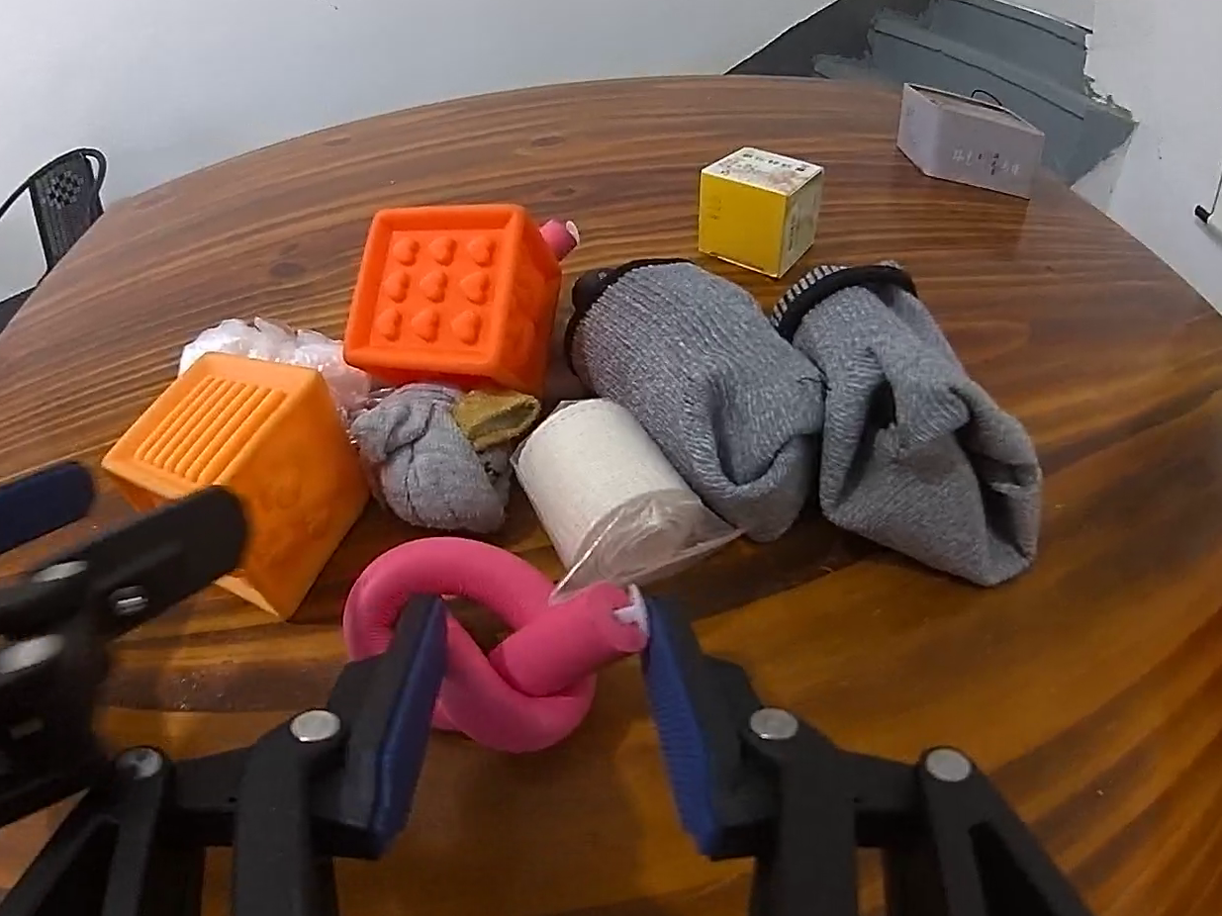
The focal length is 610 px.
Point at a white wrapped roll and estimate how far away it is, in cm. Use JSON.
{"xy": [611, 482], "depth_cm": 14.1}
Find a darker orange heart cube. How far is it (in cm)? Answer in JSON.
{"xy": [453, 295], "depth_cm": 17.6}
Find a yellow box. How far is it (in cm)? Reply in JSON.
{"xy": [762, 209], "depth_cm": 24.0}
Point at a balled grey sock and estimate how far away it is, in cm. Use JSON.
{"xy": [424, 461], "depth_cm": 16.2}
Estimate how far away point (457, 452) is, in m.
0.163
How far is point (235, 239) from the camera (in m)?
0.374
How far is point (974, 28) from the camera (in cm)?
112.2
